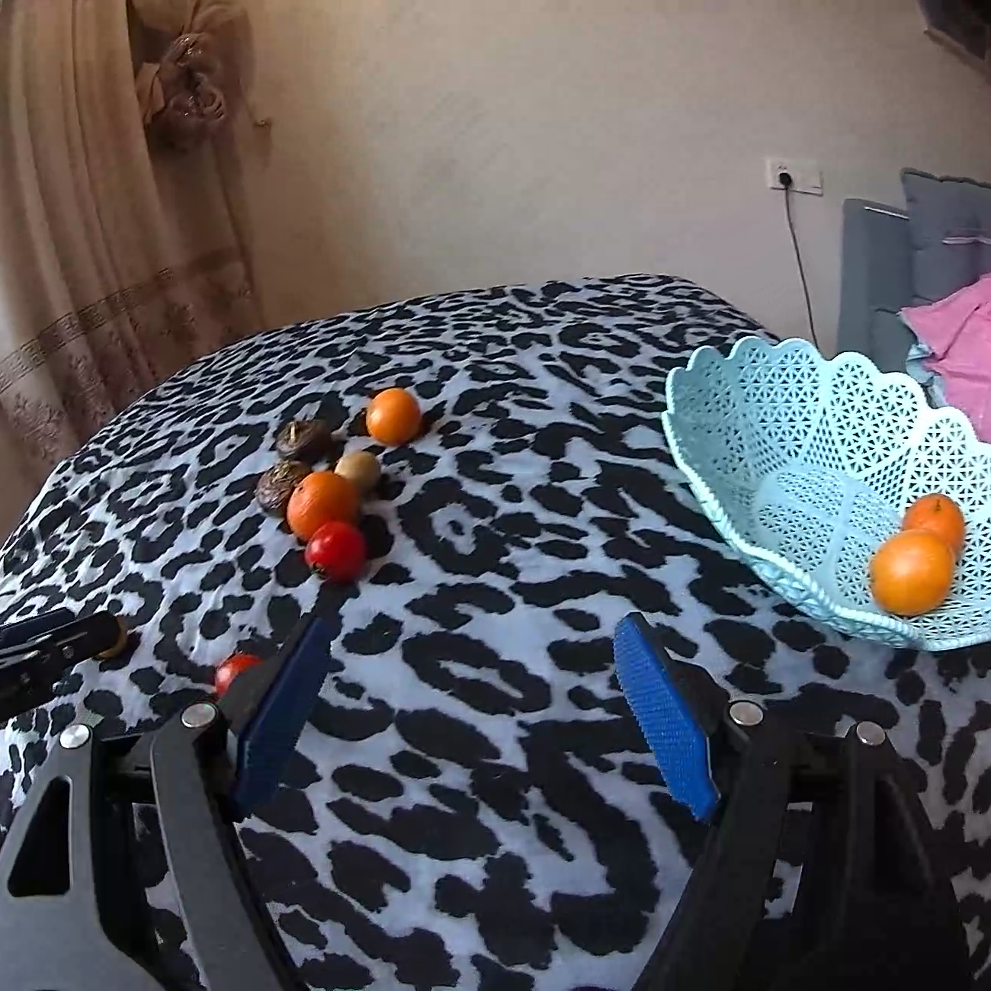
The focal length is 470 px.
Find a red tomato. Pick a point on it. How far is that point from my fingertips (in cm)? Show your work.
Where the fingertips would meet: pixel (469, 629), depth ≈ 12.9 cm
Red tomato: pixel (334, 555), depth ≈ 21.4 cm
Ahead = object depth - fingertip depth = 21.4 - 12.9 = 8.5 cm
Right of the fingertips ≈ -6.3 cm
Down from the fingertips ≈ -1.1 cm
Total distance = sqrt(ahead^2 + right^2 + down^2) = sqrt(8.5^2 + (-6.3)^2 + (-1.1)^2) = 10.6 cm
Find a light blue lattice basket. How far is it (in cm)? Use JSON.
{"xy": [804, 456], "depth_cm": 22.5}
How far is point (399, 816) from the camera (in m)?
0.127
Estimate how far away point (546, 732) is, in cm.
14.8
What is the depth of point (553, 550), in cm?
21.4
